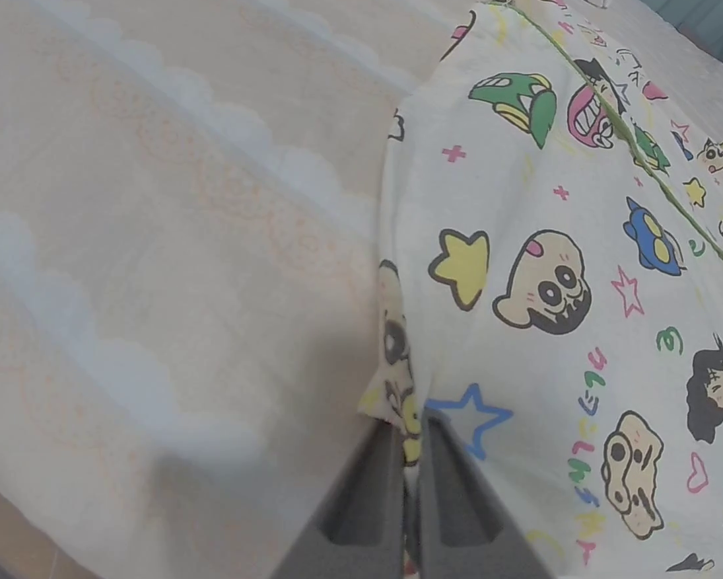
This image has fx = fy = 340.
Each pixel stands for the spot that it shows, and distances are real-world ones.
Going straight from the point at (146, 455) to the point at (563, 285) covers 14 cm.
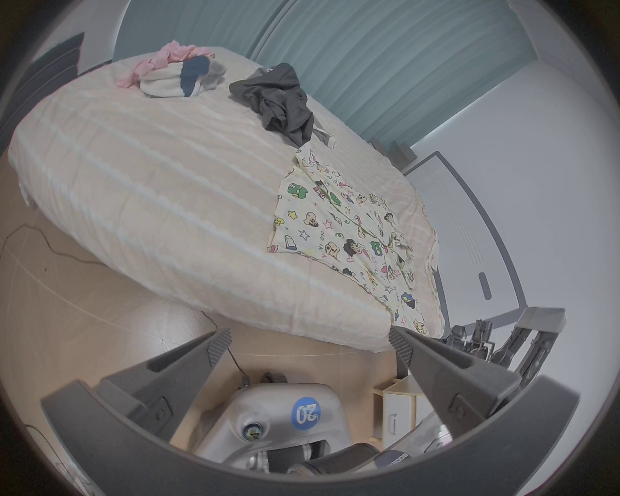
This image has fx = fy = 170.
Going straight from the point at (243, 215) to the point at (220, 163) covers 14 cm.
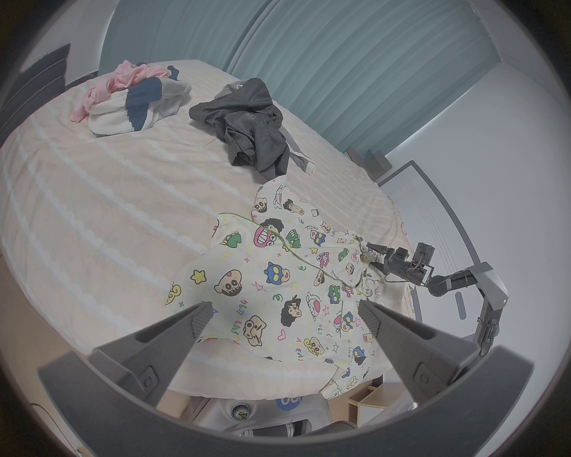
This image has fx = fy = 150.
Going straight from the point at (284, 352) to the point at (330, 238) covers 32 cm.
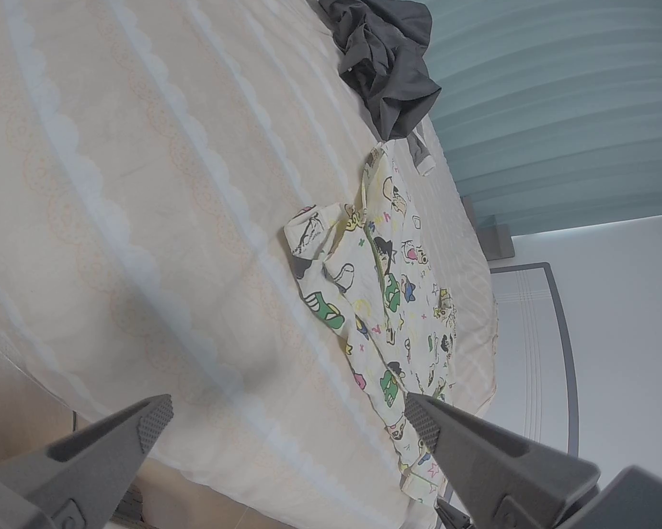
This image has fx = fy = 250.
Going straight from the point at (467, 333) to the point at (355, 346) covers 60 cm.
